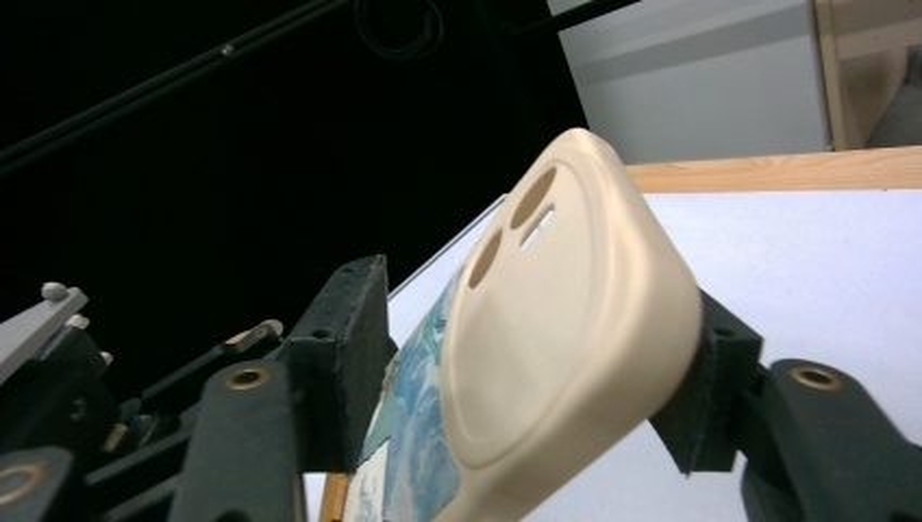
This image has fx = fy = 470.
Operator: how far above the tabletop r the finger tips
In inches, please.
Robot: 7.3
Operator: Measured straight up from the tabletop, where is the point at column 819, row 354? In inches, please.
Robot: 0.0
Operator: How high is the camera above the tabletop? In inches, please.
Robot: 9.5
